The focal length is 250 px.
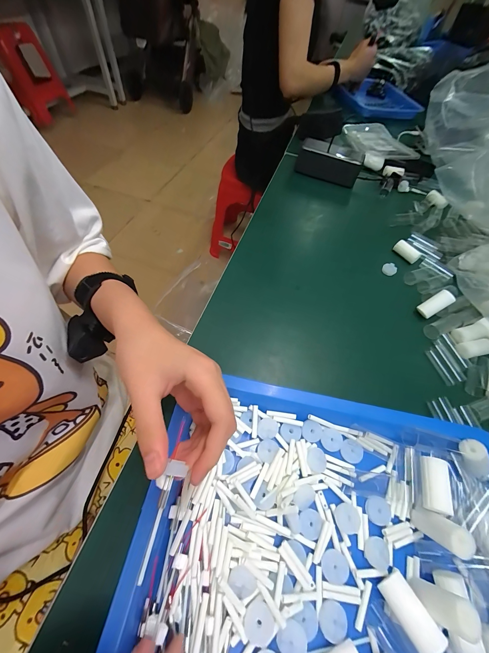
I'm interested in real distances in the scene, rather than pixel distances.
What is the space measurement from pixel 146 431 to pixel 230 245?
1277mm

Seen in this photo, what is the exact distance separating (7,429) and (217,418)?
22.7 cm

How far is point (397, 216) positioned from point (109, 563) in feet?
2.079

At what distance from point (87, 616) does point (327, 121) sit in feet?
3.105

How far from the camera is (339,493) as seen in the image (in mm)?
229

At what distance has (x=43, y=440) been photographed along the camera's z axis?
0.970 feet

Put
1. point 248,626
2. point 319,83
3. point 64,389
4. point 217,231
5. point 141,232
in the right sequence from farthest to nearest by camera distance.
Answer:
1. point 141,232
2. point 217,231
3. point 319,83
4. point 64,389
5. point 248,626

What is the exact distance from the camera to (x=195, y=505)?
8.35 inches

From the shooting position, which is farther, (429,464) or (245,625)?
(429,464)

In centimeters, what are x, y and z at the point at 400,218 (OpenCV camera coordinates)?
(30.0, -20.7, 47.7)

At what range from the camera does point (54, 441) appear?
31.0 centimetres

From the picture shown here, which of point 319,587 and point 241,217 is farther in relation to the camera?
point 241,217

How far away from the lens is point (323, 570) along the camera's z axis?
20.0 centimetres

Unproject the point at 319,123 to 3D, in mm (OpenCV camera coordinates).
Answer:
(202, -545, 668)

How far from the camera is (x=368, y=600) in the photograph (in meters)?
0.194

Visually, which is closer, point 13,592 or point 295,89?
point 13,592

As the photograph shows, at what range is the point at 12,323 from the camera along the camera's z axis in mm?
198

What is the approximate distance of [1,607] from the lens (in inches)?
11.15

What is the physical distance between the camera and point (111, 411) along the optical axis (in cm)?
40.6

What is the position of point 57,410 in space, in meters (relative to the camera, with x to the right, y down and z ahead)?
(-0.213, 0.096, 0.282)

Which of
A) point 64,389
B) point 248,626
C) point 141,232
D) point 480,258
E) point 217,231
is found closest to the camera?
point 248,626

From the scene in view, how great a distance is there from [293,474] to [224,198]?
1.282m

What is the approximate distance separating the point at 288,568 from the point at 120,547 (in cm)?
14.2
